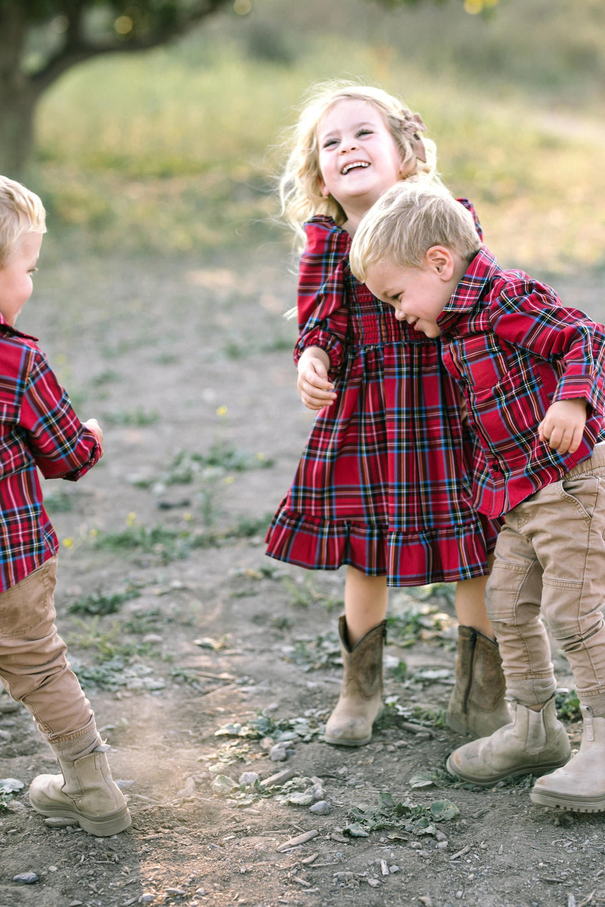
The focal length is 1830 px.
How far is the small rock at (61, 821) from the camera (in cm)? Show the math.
Endpoints: (43, 822), (78, 822)
Physical span ~ 8.5 cm
Apparent span = 78 - 43 = 35 px
Depth = focal length * physical span / apparent span = 1830 * 8.5 / 35 = 444.4 cm
